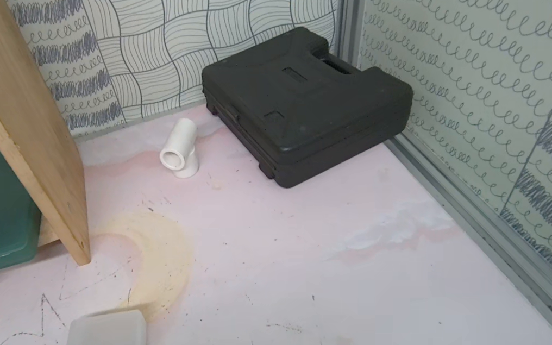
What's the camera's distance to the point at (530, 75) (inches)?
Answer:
16.2 in
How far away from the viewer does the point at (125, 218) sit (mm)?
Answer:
436 mm
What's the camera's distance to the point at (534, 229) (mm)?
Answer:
450 mm
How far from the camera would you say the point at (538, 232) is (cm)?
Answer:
44.6 cm
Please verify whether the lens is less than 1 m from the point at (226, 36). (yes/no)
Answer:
yes
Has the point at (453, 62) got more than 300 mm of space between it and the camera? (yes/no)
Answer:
yes
